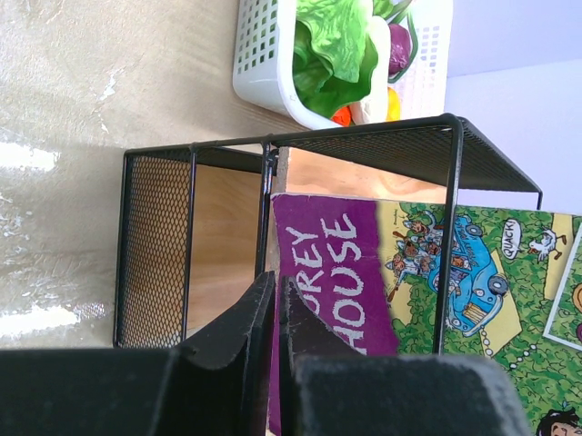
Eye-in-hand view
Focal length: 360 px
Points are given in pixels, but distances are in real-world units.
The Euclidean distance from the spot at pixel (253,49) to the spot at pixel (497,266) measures 10.5 in.
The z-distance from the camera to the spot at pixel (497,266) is 4.7 in.
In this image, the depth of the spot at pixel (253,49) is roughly 11.9 in.
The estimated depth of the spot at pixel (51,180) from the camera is 9.4 in.
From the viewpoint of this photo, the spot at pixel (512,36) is 23.9 in away.
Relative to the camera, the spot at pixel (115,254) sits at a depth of 11.0 in.
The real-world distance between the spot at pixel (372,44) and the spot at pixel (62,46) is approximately 10.1 in.
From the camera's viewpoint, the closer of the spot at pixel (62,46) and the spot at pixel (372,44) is the spot at pixel (62,46).
